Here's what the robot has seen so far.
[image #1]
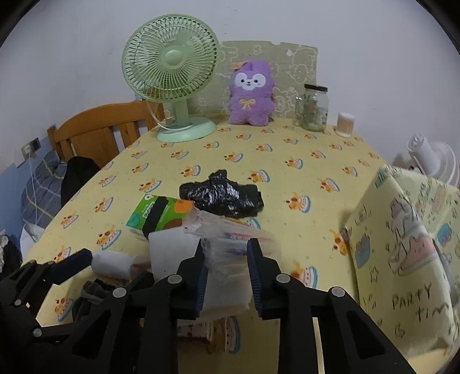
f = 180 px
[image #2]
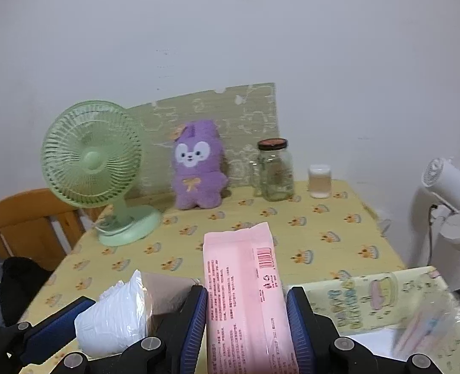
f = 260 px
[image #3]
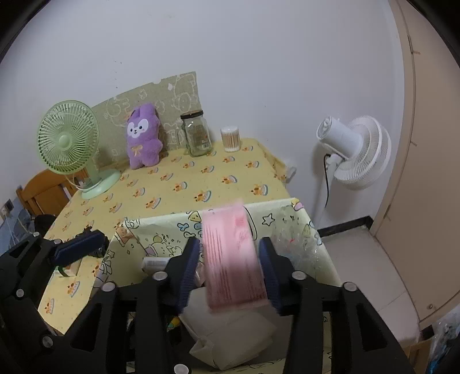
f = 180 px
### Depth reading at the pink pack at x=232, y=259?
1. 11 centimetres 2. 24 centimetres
1.

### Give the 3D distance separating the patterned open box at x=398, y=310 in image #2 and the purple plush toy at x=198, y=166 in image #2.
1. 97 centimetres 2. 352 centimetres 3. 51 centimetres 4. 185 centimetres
3.

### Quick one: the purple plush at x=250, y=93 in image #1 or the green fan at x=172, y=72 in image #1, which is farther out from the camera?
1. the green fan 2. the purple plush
2.

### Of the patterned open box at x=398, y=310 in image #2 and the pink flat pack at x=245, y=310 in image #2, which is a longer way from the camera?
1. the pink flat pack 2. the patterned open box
2.

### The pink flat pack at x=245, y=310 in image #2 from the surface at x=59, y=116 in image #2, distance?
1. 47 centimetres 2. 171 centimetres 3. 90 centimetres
1.

